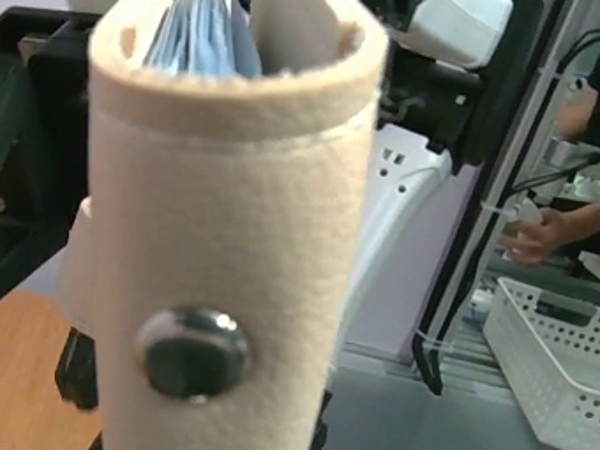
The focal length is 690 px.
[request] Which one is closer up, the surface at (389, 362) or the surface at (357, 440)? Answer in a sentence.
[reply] In the comparison between the surface at (389, 362) and the surface at (357, 440), the closer to the camera is the surface at (357, 440).
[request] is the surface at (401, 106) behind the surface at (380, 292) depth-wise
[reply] No
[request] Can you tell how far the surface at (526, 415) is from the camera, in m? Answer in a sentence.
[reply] In camera coordinates, the surface at (526, 415) has a depth of 0.855 m.
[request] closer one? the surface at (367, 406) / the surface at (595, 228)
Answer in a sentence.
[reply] Of the surface at (367, 406) and the surface at (595, 228), the lower depth value goes to the surface at (367, 406).
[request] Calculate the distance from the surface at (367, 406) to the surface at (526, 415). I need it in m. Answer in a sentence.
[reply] distance from the surface at (367, 406) to the surface at (526, 415) is roughly 0.208 m
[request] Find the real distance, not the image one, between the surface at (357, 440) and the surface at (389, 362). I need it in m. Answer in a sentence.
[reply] A straight line from the surface at (357, 440) to the surface at (389, 362) would be 0.178 m long.
